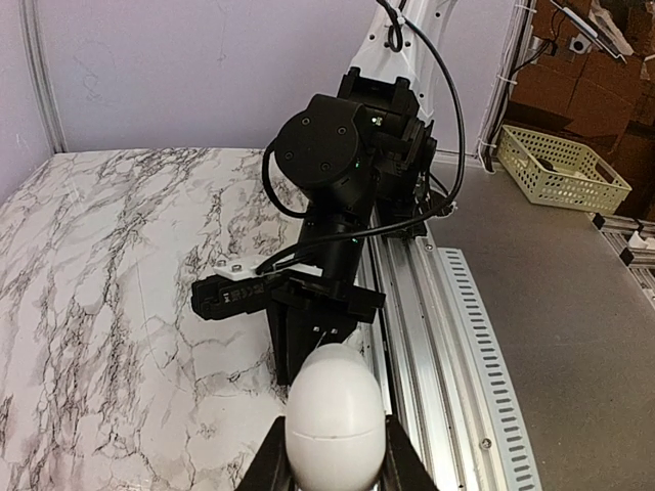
Q: What distance separates pixel (64, 191) from the camera? Round it. Don't use digits.
A: Fifty-one centimetres.
Q: Now find how far pixel (592, 323) is from pixel (64, 191). Round it. Don't use digits.
A: Ninety-one centimetres.
Q: Give me the range from the camera to pixel (592, 323). Round it. Don't use digits.
A: Thirty-nine centimetres.
Q: Checking: how far is pixel (488, 121) from pixel (440, 452)? Round it. Don't use digits.
A: Sixty-six centimetres.
Q: I wonder if pixel (488, 121) is further away from the camera than pixel (596, 113). Reply YES or NO.
A: NO.
Q: Any idea how far pixel (537, 308) is from pixel (473, 341)? Round it. Don't use digits.
A: Thirteen centimetres.
Q: Which is nearer to the camera, would you say: pixel (440, 452) or pixel (537, 308)?
A: Pixel (440, 452).
